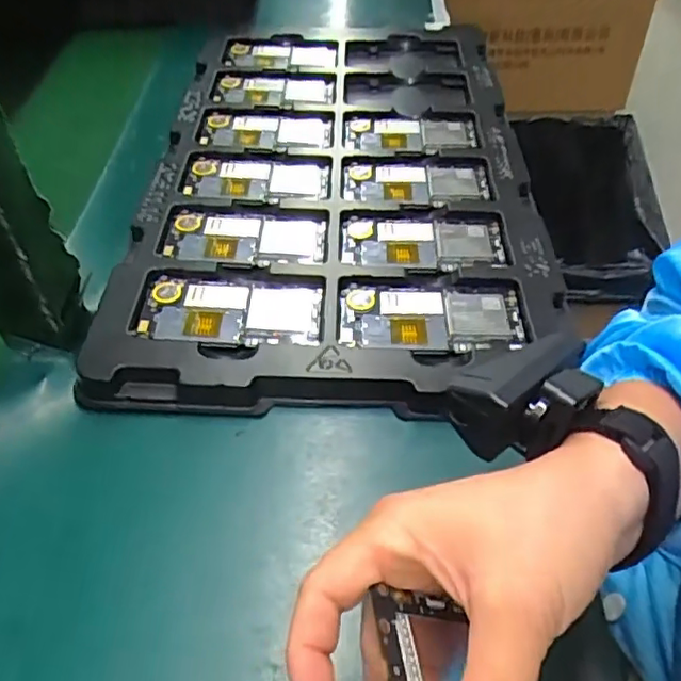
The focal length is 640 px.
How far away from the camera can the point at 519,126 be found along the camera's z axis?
1.038 m

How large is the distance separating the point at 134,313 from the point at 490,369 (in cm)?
27.0

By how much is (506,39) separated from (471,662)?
1.650 m

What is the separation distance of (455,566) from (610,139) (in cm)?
105.8

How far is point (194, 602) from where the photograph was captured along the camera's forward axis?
1.090 ft

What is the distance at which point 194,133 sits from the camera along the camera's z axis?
0.613 meters

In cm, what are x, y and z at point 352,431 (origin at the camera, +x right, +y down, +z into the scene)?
(0.7, 5.7, 40.2)

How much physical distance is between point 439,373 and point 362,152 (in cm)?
28.6

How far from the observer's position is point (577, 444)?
253 millimetres

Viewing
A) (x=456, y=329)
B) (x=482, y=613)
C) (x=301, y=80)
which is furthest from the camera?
(x=301, y=80)

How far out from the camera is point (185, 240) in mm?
506

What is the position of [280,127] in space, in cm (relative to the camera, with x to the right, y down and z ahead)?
(-6.0, -21.3, 63.5)

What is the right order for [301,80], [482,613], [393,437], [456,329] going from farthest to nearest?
[301,80] > [456,329] > [393,437] > [482,613]

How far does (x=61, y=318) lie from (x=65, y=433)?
0.243ft

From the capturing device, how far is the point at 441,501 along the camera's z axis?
8.91 inches

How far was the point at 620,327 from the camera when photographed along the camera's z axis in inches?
12.60

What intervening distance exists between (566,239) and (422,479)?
0.986 m

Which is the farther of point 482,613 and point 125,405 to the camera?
point 125,405

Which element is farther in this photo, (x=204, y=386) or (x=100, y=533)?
(x=204, y=386)

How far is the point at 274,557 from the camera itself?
348mm

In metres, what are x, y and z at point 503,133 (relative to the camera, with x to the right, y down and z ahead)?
(0.159, -0.203, 0.628)

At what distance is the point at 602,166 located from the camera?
114.4 centimetres

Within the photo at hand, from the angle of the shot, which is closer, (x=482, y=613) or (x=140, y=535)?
(x=482, y=613)
